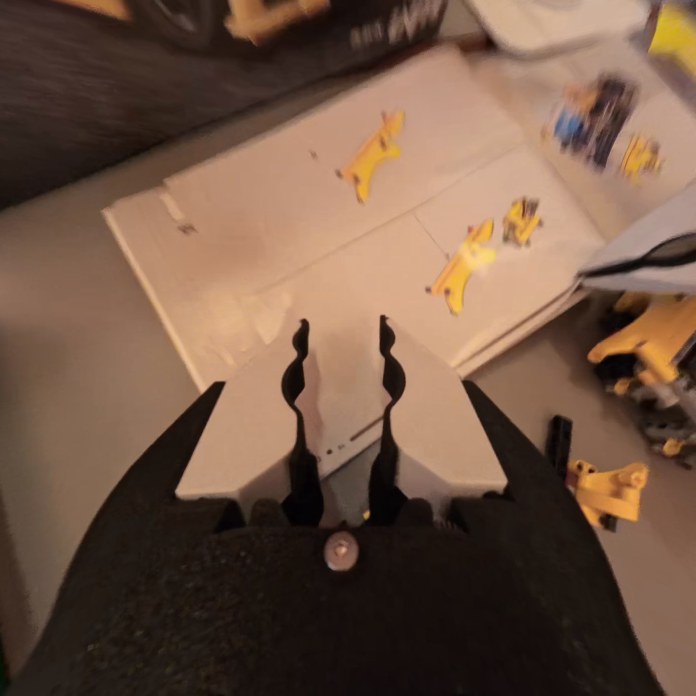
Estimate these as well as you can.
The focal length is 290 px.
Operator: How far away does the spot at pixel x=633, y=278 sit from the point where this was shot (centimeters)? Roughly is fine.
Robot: around 15 cm
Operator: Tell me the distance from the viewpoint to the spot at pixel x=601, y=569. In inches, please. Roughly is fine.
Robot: around 2 in
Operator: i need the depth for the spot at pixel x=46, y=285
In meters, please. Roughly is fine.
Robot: around 0.16 m
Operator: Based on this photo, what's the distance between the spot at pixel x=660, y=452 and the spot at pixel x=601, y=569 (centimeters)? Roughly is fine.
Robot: around 23 cm
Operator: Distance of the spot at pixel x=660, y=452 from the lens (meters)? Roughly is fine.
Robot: around 0.20 m
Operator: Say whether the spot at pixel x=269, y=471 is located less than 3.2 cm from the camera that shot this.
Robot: no
